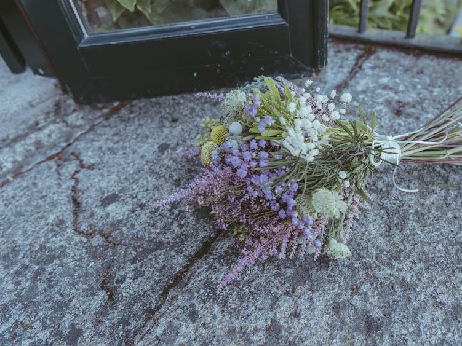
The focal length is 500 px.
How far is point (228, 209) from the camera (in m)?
0.556
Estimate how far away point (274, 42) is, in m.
0.765
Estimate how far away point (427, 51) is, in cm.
87.5
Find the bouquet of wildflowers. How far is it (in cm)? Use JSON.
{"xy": [317, 163], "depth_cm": 53.6}
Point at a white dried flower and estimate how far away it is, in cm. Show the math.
Location: (328, 203)
Edges: (312, 194), (346, 212)
Span in pixels = sqrt((346 - 312)^2 + (212 - 194)^2) = 38 px
Real span ≈ 3.8 cm
Depth = focal length * real span / span in pixels = 500 * 3.8 / 38 = 50.0 cm
